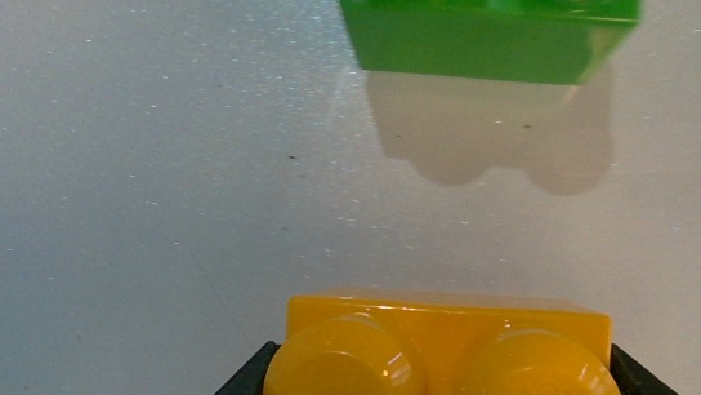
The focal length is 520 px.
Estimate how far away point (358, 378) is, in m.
0.079
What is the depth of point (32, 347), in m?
0.150
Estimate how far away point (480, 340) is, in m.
0.091
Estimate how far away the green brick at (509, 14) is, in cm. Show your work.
Actual size ≈ 6.2 cm
Endpoints: (342, 14), (641, 14)
Apparent size = 641 - 342 = 299 px
Distance from the camera = focal length × actual size / apparent size = 520 × 6.2 / 299 = 10.8 cm
